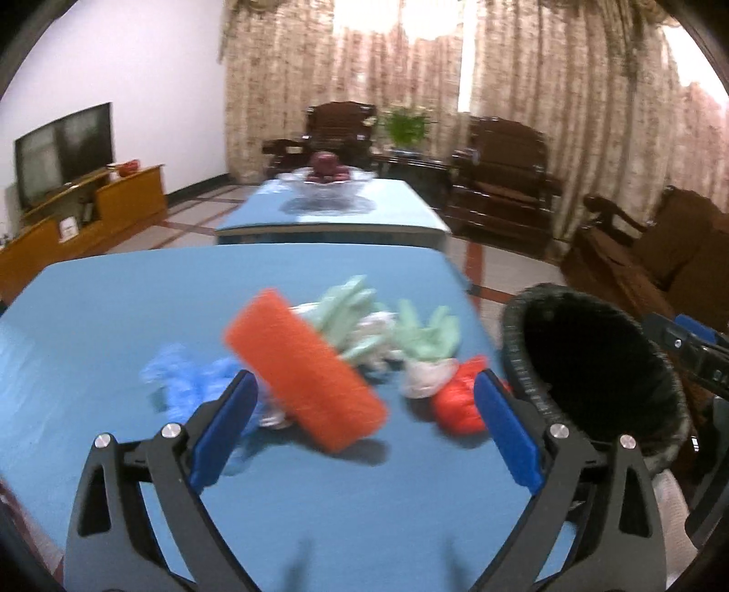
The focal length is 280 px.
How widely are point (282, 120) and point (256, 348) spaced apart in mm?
3421

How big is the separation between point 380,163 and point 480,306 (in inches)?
65.47

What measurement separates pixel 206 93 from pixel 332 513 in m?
4.122

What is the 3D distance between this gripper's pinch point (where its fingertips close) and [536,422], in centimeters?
8.1

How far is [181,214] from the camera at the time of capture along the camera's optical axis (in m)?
2.325

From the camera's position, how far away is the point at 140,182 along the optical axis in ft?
6.051

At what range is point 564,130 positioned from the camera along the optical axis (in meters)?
1.730

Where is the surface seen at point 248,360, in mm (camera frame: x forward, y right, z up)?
(198, -90, -48)

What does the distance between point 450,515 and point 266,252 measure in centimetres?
48.2

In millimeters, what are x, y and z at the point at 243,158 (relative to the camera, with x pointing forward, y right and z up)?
(3152, -1644, 1882)

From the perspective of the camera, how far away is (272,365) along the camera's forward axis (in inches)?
7.58

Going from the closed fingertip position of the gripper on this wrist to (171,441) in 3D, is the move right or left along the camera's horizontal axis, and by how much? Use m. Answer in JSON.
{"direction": "left", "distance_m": 0.054}

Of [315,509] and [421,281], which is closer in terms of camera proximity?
[315,509]

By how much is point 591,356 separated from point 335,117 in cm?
283.2

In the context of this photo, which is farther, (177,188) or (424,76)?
(177,188)

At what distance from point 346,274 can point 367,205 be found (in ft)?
1.273

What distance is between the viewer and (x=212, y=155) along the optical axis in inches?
117.28

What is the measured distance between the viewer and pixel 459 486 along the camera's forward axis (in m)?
0.179

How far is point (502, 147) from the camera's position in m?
1.965

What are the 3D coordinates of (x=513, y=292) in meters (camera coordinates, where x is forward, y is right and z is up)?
(1.358, 0.789, 0.035)

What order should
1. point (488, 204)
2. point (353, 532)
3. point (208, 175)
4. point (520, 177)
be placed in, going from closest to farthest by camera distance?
1. point (353, 532)
2. point (488, 204)
3. point (520, 177)
4. point (208, 175)

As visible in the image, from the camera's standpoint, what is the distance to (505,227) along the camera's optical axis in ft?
5.770

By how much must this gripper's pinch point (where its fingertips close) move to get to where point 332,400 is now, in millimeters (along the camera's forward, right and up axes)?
(61, -24, -38)

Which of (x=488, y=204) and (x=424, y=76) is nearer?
(x=488, y=204)

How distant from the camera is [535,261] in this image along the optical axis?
67.42 inches

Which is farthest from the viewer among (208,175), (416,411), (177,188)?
(208,175)

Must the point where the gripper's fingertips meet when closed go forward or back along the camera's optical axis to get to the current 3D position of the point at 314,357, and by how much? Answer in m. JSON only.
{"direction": "forward", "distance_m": 0.061}
